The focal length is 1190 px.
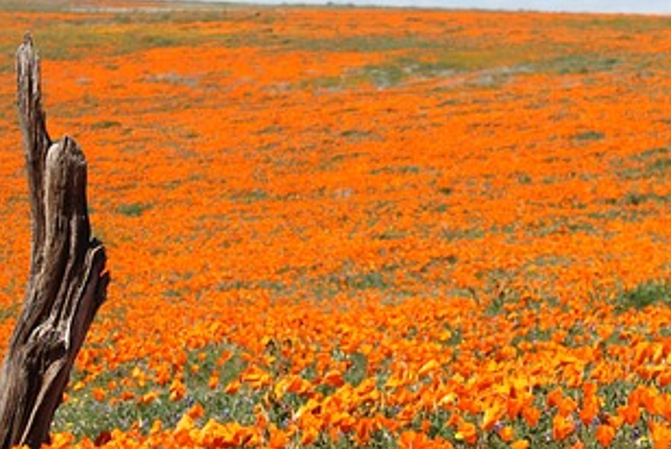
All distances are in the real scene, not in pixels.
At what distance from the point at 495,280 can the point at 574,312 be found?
16.0 feet

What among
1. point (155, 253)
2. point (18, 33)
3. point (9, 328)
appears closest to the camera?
point (9, 328)

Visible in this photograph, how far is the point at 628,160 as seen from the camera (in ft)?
109

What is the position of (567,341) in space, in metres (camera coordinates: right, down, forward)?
(2.09, 1.05, 10.63)

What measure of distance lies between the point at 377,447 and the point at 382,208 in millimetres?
21815

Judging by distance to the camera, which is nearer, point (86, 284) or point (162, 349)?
point (86, 284)

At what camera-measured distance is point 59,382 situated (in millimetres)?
7177

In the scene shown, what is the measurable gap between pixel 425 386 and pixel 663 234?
606 inches

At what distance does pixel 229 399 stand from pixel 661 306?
20.6 feet

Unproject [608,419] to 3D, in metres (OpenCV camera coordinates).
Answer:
(1.54, 1.09, 6.61)

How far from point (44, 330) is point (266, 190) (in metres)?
26.0

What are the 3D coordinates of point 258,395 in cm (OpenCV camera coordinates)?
(-57, 127, 879)

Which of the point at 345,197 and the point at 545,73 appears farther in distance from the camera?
the point at 545,73

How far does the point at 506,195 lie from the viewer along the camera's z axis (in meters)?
29.1

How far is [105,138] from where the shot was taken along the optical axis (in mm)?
46612

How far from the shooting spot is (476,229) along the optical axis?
24526 millimetres

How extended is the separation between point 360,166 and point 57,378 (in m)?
29.2

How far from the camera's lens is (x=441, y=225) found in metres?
25.2

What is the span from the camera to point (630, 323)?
11.6 meters

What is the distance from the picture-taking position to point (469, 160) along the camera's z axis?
3619cm

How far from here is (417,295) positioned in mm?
17423

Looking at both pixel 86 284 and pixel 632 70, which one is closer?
pixel 86 284

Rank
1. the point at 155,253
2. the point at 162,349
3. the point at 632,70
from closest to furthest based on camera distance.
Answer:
the point at 162,349, the point at 155,253, the point at 632,70
